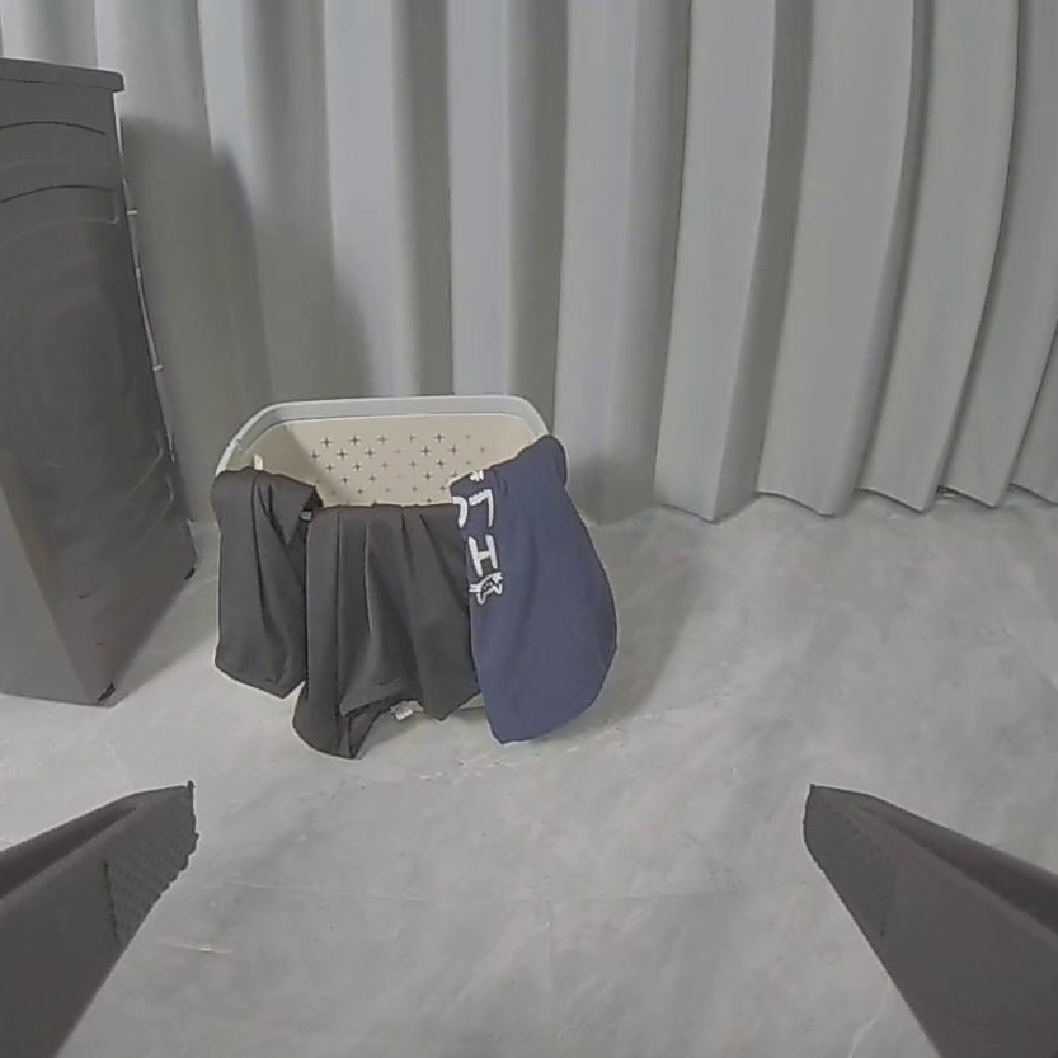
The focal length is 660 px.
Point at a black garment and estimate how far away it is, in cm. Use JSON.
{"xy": [384, 568], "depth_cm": 69.6}
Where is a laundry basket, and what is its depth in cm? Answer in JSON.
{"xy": [358, 446], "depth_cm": 92.7}
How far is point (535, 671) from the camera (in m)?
0.699
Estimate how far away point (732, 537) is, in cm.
121.4
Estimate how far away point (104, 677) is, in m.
0.836
